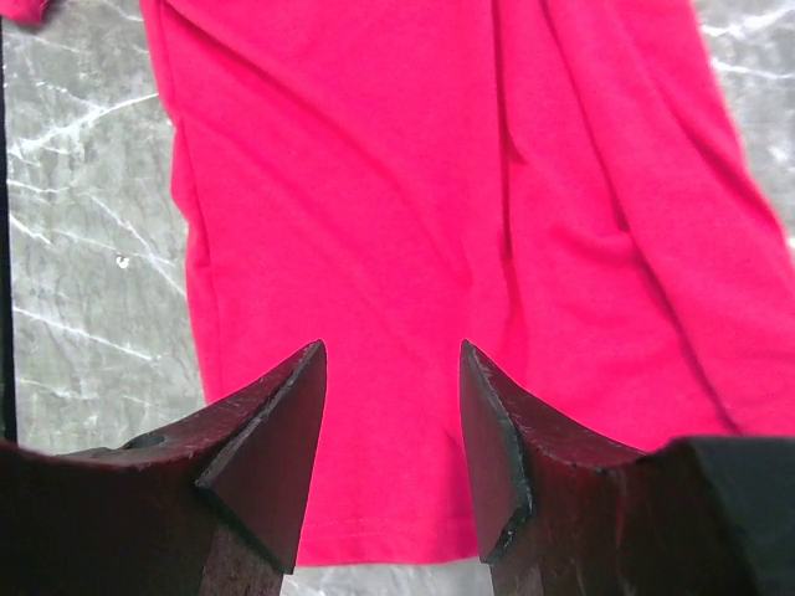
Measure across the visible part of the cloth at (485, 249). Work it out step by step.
Actual size ~ 28.8 cm
Endpoints: (189, 297), (768, 205)
Size in the image = sqrt((768 - 189)**2 + (297 - 205)**2) = 586 px
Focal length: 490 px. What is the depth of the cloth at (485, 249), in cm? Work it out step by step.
Depth = focal length * actual size / size in the image = 490 * 28.8 / 586 = 24.1 cm
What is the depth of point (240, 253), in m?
0.257
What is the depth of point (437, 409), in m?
0.242
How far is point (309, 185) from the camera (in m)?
0.254
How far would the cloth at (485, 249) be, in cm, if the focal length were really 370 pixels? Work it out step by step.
Depth = focal length * actual size / size in the image = 370 * 28.8 / 586 = 18.2 cm
